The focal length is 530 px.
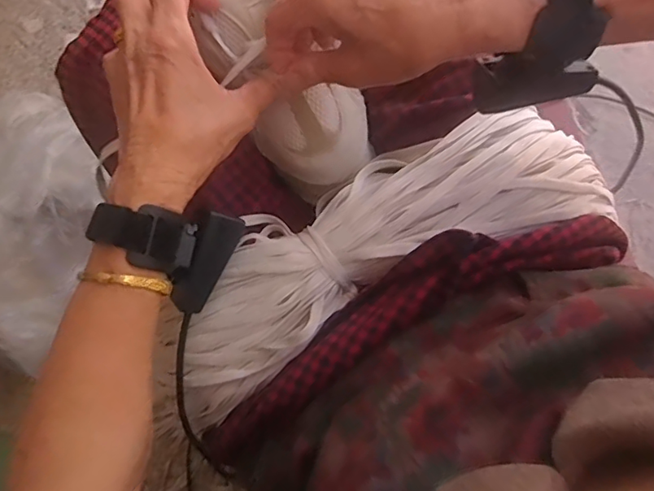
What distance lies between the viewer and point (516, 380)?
0.799 ft

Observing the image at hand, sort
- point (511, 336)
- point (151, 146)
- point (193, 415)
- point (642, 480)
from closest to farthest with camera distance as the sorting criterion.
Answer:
point (642, 480) → point (511, 336) → point (151, 146) → point (193, 415)

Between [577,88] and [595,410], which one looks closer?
[595,410]

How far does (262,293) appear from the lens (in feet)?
1.22

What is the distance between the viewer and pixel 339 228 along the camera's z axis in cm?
37.5

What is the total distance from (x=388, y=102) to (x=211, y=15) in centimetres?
14.4

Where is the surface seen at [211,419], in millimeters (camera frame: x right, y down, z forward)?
(-86, 130, 395)

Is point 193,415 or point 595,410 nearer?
point 595,410

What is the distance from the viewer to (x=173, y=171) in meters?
0.31

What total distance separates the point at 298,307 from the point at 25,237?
0.45 meters

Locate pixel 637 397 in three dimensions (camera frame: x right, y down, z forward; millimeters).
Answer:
(120, 59, 204)

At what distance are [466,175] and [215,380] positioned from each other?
0.753 feet

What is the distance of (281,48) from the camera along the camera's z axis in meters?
0.35

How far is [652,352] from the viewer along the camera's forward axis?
23.7 cm

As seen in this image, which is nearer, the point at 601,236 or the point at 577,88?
the point at 577,88

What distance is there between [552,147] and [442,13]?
16.3cm

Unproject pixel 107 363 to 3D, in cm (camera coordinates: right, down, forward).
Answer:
(-11.7, 6.3, 28.3)

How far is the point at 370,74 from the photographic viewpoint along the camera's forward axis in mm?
318

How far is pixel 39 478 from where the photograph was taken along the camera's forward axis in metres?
0.26

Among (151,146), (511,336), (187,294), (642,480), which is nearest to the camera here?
(642,480)

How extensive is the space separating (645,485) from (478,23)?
0.22m

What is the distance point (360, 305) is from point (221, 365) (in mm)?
108

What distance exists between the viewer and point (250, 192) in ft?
1.38
